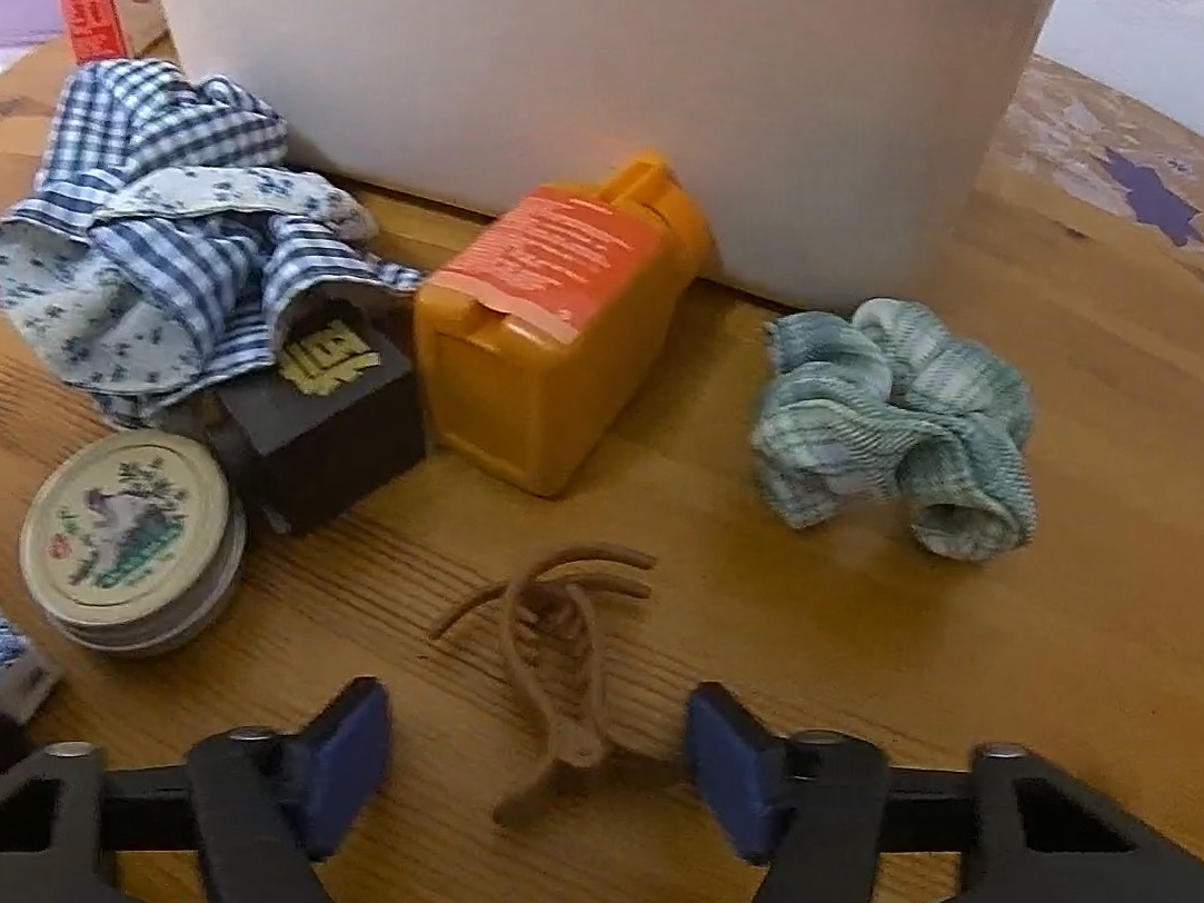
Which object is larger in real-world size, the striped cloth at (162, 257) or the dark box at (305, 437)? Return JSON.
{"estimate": "striped cloth"}

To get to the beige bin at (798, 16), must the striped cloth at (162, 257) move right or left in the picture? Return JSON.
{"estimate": "right"}

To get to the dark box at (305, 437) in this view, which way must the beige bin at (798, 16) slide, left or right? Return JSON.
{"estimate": "left"}

